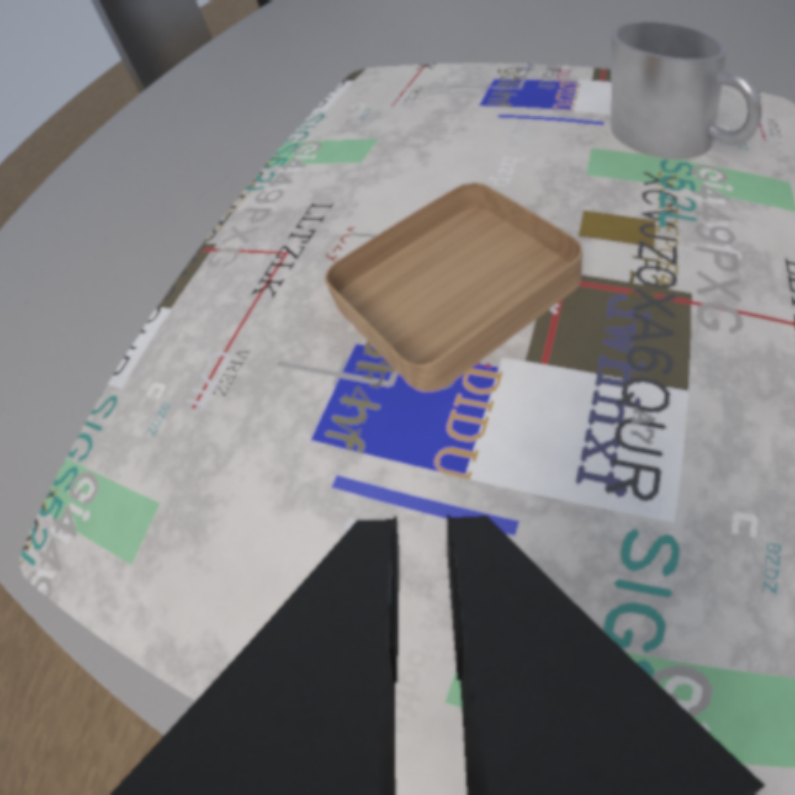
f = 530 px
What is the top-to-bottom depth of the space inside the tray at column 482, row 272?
approximately 1.9 cm

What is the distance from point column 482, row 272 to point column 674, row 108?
approximately 17.2 cm

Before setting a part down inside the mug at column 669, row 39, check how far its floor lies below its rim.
approximately 7.2 cm

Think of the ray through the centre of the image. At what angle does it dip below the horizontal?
approximately 55°

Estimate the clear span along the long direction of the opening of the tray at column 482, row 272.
approximately 10.8 cm

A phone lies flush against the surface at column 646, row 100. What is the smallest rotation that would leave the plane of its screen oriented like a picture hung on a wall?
approximately 0°

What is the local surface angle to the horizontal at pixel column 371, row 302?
approximately 0°

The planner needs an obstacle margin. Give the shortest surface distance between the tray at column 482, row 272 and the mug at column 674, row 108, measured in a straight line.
approximately 11.9 cm

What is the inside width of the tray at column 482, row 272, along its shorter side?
approximately 9.0 cm

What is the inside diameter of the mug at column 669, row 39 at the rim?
approximately 7.1 cm

